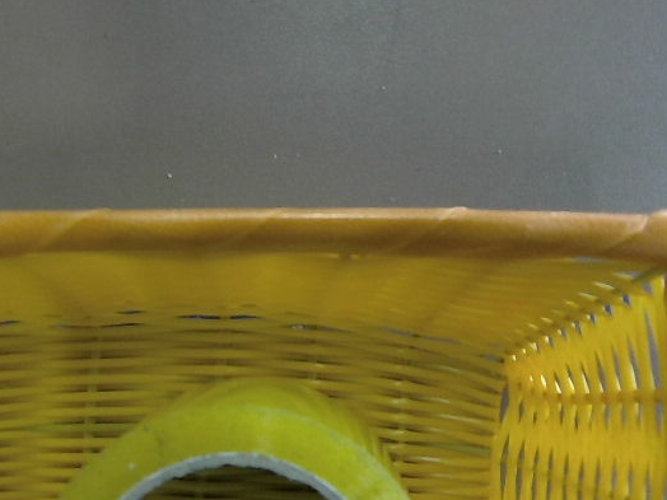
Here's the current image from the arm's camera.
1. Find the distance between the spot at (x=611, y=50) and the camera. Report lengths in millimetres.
Approx. 220 millimetres
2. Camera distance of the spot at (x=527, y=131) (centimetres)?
Approx. 21.7 centimetres
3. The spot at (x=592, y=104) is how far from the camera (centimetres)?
Approx. 21.8 centimetres
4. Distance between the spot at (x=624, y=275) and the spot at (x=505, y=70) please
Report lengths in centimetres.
Approx. 9.6 centimetres
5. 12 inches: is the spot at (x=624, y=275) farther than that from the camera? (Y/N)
N
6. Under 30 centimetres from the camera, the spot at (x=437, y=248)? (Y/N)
Y
